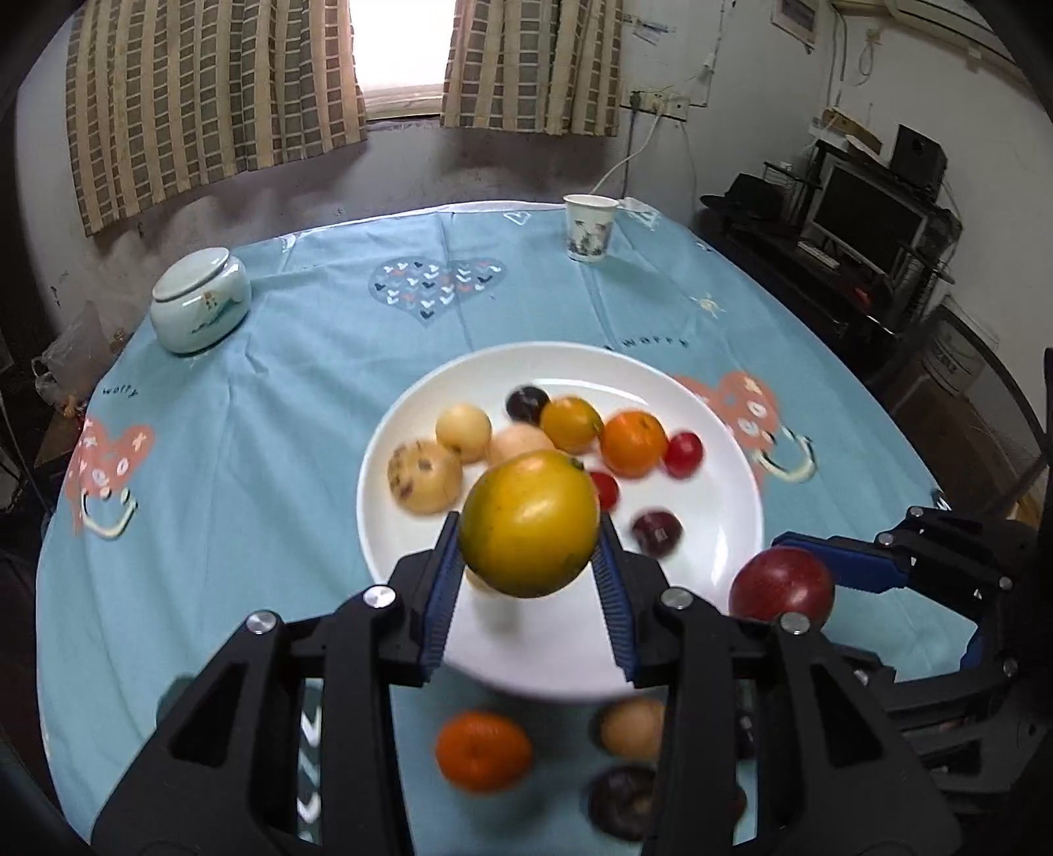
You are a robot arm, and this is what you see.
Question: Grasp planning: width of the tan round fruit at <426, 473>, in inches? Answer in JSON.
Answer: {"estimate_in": 2}

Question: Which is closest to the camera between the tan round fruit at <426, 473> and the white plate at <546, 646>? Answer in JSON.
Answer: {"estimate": "white plate"}

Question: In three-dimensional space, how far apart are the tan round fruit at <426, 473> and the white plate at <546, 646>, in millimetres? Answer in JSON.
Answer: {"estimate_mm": 119}

